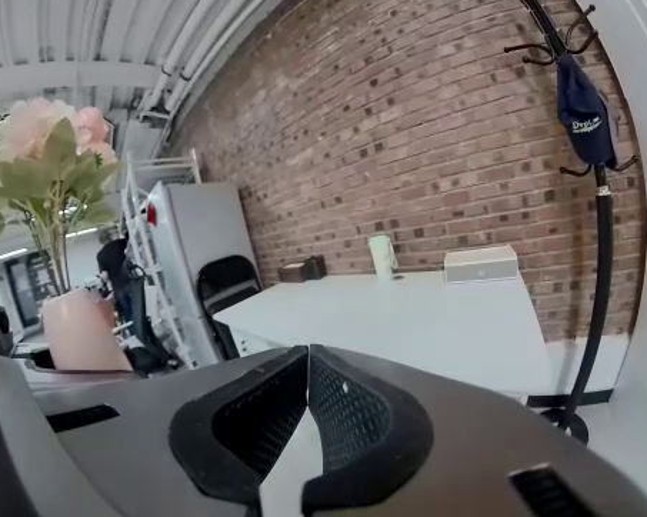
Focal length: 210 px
Prompt: What distance separates the spot at pixel (406,80) from the camera? Give it in centimeters.
Response: 72.1

Prompt: The spot at pixel (246,156) or the spot at pixel (179,180): which one is farther away from the camera?
Response: spot at pixel (179,180)

Prompt: Need depth of the spot at pixel (116,146) from the camera. Give it in centimeters.
Response: 177.2

